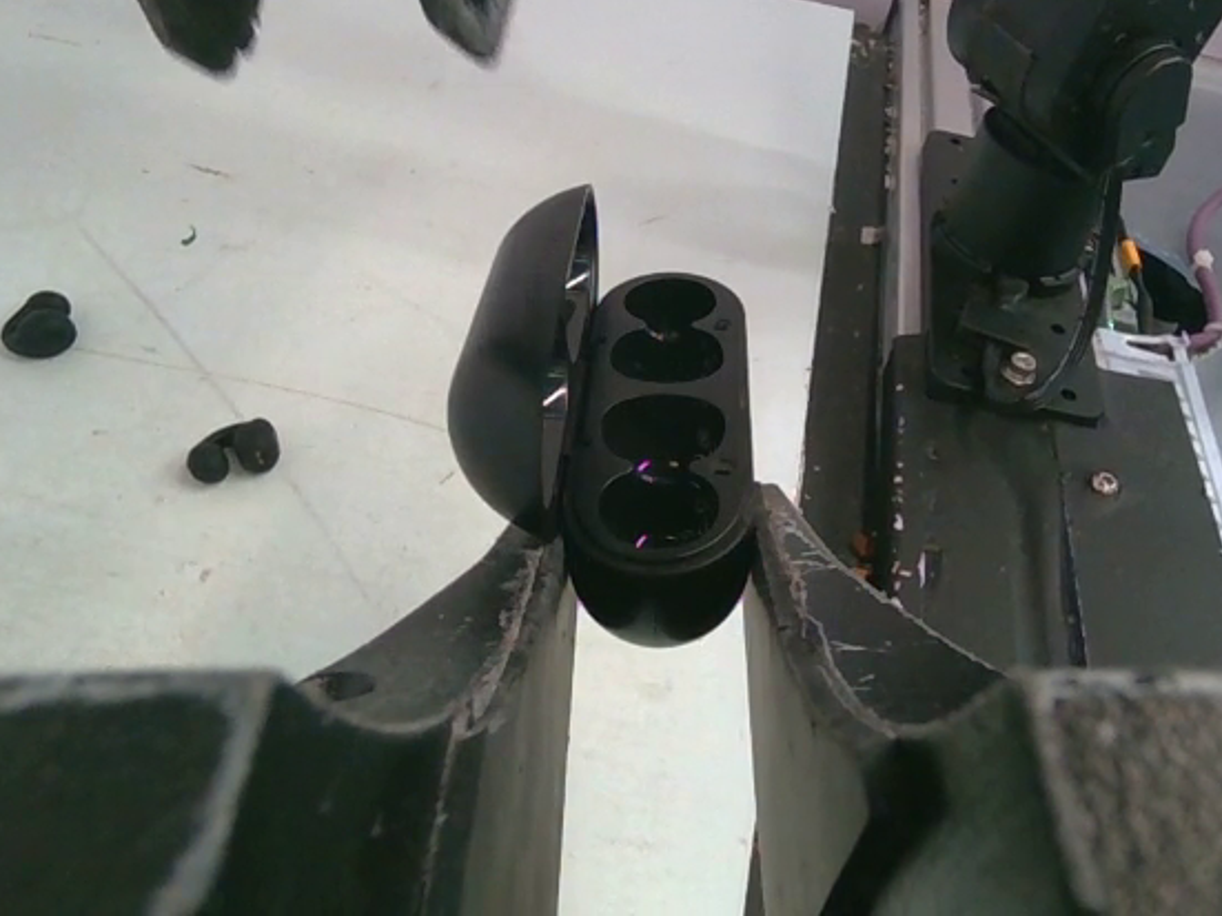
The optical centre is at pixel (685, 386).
(1) Relative to the camera, what is the 3D location of the glossy black earbud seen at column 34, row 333? Give three values in centimetres along the axes x right, y down, z forward.
Solution: -21.9, -1.7, 31.7
